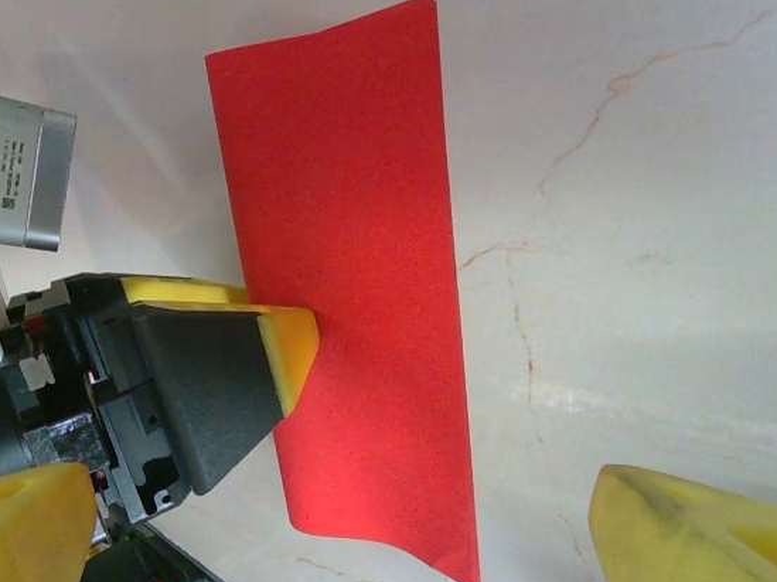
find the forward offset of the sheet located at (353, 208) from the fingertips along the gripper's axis 11.6 cm
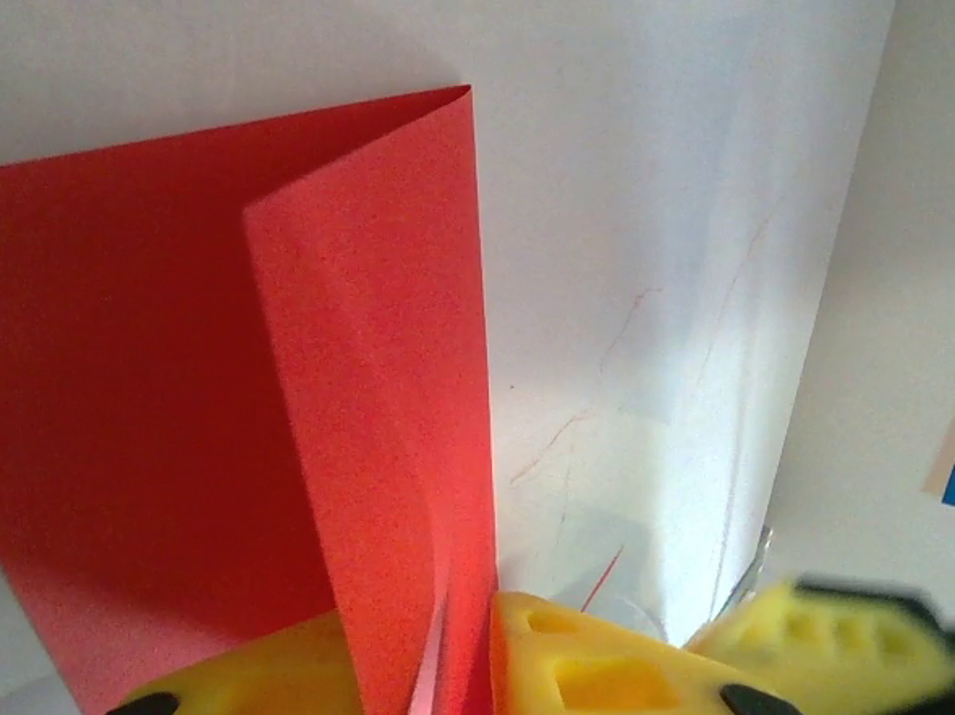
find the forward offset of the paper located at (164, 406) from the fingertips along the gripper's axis 0.7 cm
